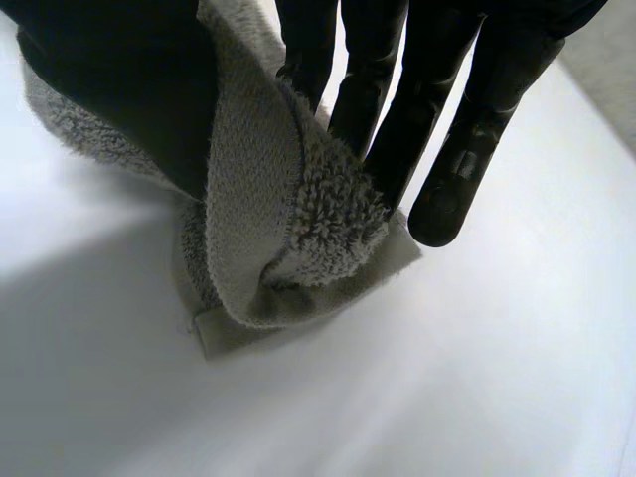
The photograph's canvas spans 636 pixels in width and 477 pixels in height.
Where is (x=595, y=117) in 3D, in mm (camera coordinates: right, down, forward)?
(398, -166, 549)

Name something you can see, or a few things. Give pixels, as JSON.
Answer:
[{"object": "towel", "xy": [267, 220]}]

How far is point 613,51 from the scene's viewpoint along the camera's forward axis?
53.2cm

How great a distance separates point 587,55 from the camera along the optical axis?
21.71 inches

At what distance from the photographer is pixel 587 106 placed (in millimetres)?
550

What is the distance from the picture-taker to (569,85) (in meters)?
0.55

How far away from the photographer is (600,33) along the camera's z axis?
0.53 metres

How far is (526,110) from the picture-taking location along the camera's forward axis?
478mm

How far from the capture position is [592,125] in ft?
1.77

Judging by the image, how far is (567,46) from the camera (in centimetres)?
56.1
